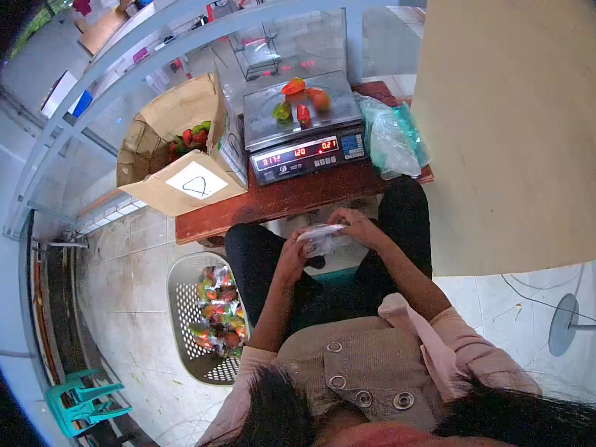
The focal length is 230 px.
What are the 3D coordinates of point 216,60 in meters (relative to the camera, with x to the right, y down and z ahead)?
(-1.389, -2.612, 2.840)

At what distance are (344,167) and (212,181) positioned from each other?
37.0cm

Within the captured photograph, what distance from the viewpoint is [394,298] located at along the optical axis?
15.02 inches

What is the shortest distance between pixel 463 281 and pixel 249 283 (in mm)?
930

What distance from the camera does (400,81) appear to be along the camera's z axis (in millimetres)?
1130

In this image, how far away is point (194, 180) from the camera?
1.810ft

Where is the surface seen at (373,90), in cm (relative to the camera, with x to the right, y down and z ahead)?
(26.3, -47.9, 68.9)

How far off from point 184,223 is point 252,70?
12.038ft

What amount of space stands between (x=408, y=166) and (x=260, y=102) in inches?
19.38

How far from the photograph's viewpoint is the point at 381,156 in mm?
590

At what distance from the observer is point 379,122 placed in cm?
58.8

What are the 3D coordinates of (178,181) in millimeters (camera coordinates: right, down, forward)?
(-303, -103, 515)

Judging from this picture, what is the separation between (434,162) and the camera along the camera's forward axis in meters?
0.616

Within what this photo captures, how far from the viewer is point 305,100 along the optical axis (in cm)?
60.2

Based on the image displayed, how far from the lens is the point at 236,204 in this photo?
707mm

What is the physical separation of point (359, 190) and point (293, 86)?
1.208 ft

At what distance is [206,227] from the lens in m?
0.715

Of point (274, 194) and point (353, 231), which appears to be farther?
point (274, 194)

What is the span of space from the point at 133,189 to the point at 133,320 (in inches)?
47.93

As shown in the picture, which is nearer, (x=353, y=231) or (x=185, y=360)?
(x=353, y=231)
